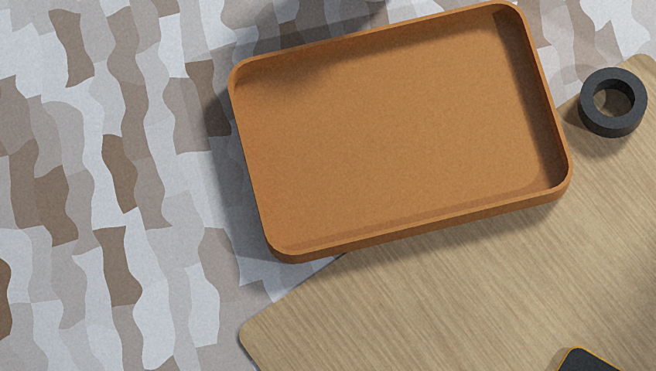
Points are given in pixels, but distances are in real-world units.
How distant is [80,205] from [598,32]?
0.42 metres

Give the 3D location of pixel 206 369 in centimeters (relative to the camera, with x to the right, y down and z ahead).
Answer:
(-8.9, 13.5, 133.2)

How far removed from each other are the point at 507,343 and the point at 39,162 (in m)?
0.38

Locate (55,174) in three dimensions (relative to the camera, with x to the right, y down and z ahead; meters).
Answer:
(-0.209, -0.009, 1.389)

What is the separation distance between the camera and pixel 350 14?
1.43 metres

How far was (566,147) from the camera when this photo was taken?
1363 mm

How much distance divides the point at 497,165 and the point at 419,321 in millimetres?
137

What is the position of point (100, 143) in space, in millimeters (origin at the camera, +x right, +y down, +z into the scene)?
(-175, -33, 1398)

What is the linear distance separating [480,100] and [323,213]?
0.498ft

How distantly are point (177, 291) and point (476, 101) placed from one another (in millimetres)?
272

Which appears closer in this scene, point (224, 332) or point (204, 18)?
point (224, 332)

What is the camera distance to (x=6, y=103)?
1.41 meters

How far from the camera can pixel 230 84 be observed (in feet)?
4.55

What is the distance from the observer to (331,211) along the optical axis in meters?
1.37

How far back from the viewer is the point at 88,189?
1384 mm

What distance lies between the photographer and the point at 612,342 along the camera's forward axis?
4.363 feet

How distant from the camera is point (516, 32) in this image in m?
1.42

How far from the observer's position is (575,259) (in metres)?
1.35

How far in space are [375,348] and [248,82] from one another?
0.771 feet
